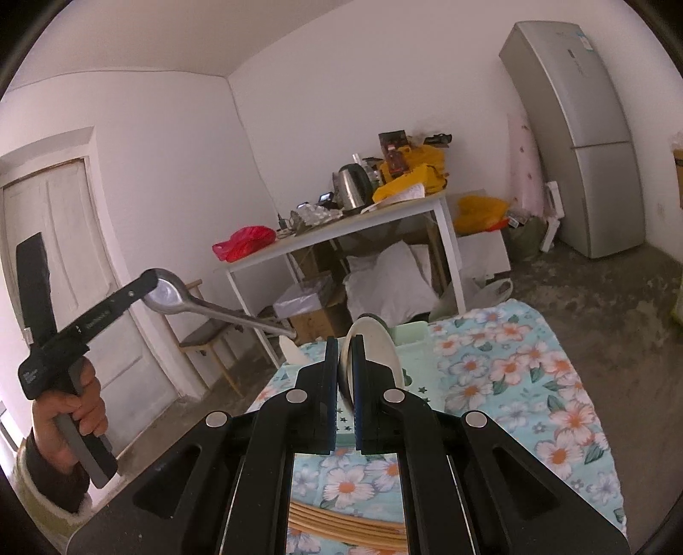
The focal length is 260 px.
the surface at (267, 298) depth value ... 2.21 meters
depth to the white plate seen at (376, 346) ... 0.16 meters
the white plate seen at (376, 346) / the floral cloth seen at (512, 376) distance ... 0.27 meters
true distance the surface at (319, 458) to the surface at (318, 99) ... 2.45 meters
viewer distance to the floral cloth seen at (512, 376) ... 0.30 meters
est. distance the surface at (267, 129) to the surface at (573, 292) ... 2.79 meters
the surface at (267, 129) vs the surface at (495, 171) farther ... the surface at (267, 129)
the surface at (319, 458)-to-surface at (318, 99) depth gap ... 1.61 meters
